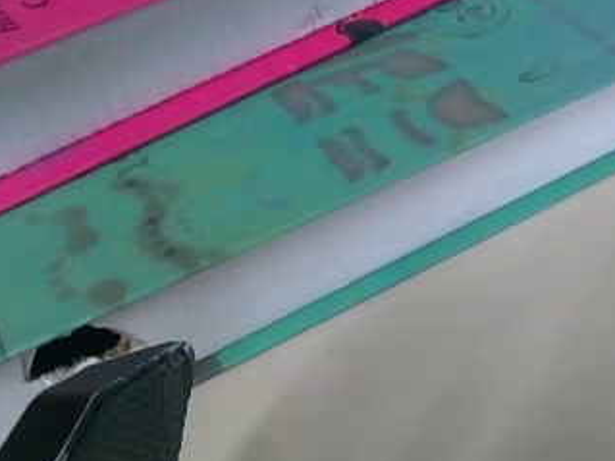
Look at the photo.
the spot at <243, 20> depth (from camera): 16 centimetres
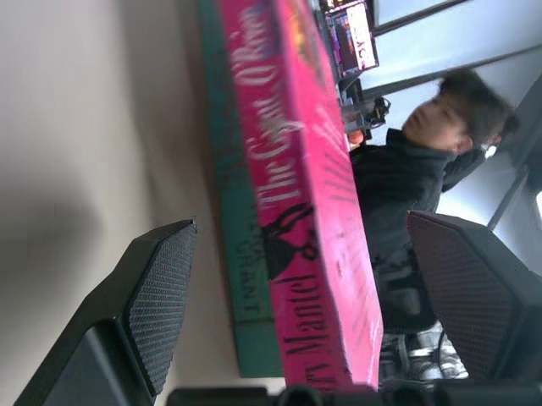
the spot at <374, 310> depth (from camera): 23 centimetres
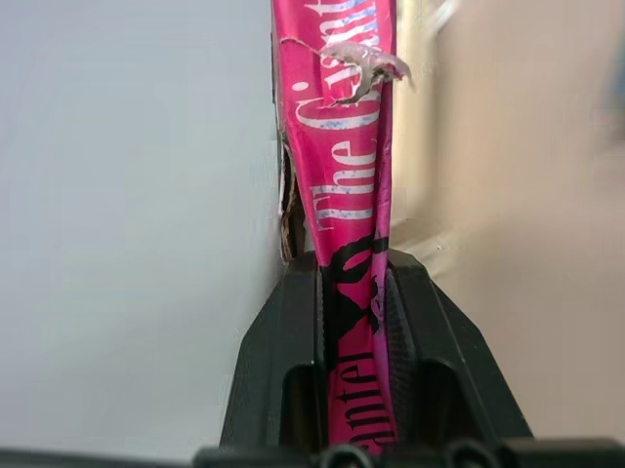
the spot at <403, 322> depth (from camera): 7 centimetres
